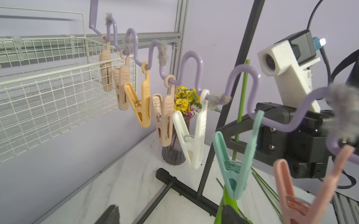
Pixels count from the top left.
The estimated depth of pixel column 285, row 24 from the camera is 0.552 m.
Relative to pixel column 327, row 43, pixel column 167, row 7 is further back by 0.094 m.
From the lens, pixel column 120, row 138 is about 0.613 m away.
In this image, the depth of pixel column 261, row 217 is roughly 0.510 m.
In camera coordinates, pixel column 191, row 47 has a depth of 0.722 m.
